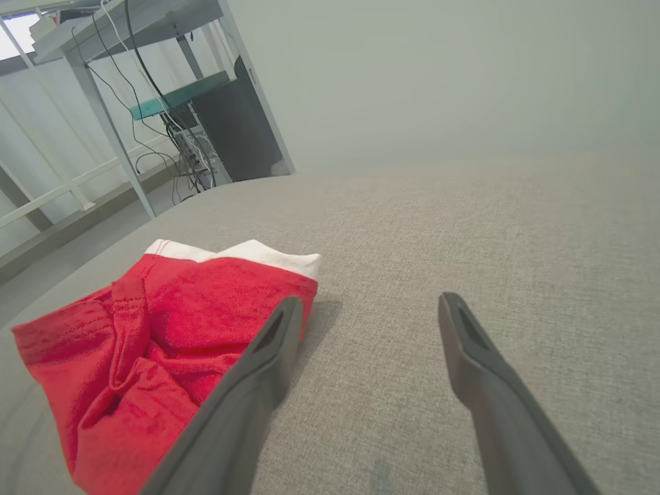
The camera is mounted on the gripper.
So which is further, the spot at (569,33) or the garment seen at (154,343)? The spot at (569,33)
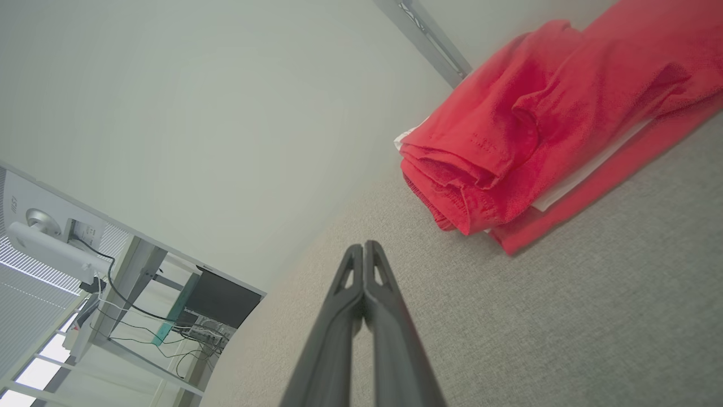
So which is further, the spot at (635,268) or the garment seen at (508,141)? The garment seen at (508,141)
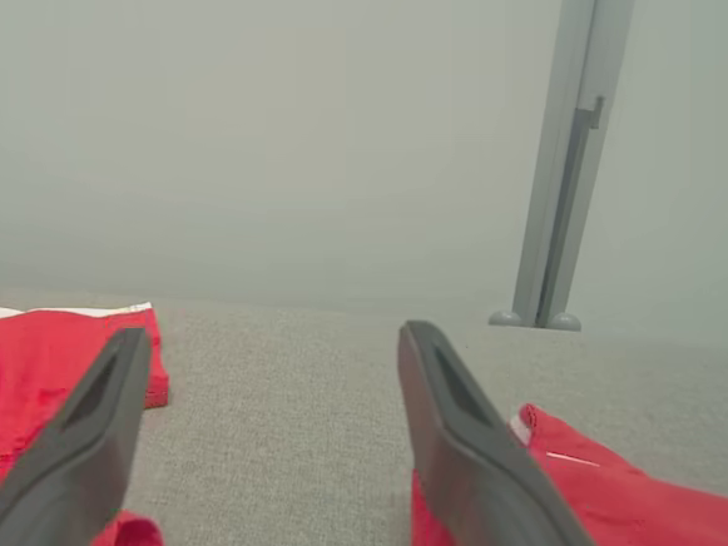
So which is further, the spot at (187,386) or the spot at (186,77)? The spot at (186,77)
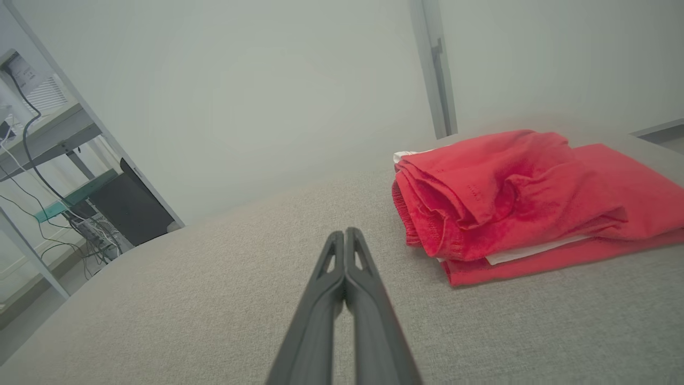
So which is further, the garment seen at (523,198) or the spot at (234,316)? The spot at (234,316)
